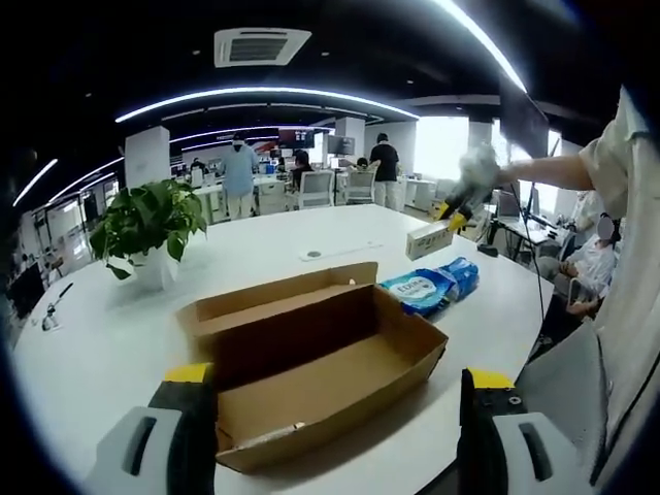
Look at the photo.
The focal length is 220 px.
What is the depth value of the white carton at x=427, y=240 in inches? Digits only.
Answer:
16.4
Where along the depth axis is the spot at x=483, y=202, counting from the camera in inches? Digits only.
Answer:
14.1
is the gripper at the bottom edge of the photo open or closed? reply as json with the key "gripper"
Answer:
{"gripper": "open"}
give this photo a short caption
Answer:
open cardboard box on an office table
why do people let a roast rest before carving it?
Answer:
resting lets the meat hold on to more of its juices when it's cut.
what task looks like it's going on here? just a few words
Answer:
packing items into a box
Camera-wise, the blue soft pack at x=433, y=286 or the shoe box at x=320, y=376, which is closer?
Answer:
shoe box
